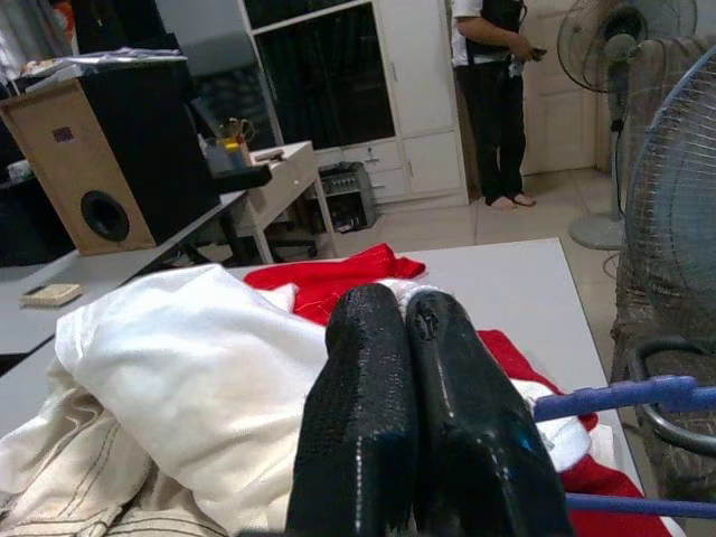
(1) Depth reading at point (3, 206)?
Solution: 950 millimeters
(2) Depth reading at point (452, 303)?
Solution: 83 millimeters
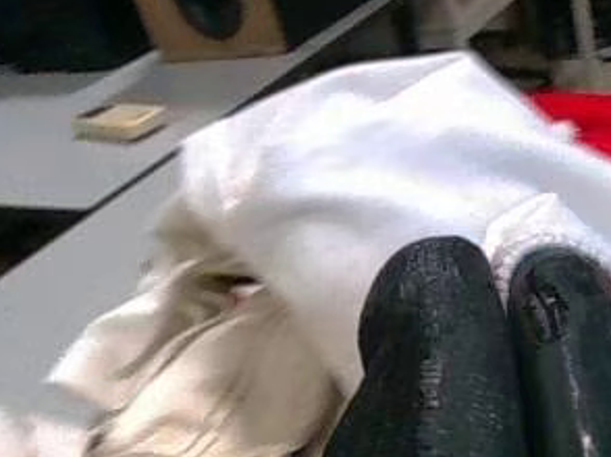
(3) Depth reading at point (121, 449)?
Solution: 267 millimeters
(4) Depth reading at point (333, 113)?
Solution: 239 millimeters
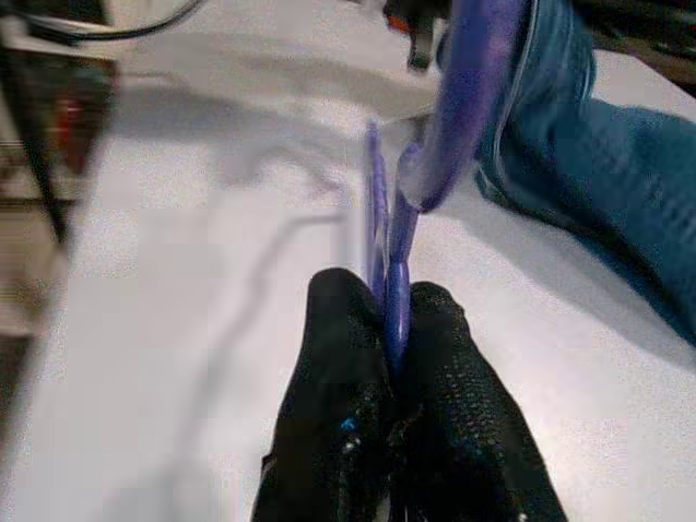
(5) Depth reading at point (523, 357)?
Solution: 219 millimeters
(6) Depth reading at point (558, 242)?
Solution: 290 millimeters
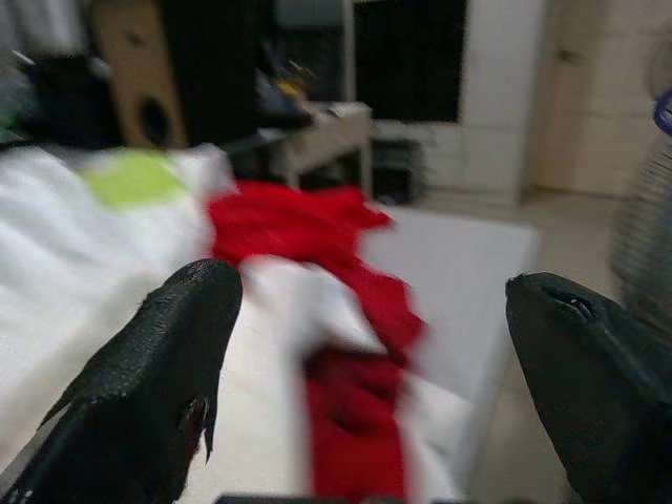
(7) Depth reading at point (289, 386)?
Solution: 162 millimeters
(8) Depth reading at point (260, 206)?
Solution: 344 millimeters
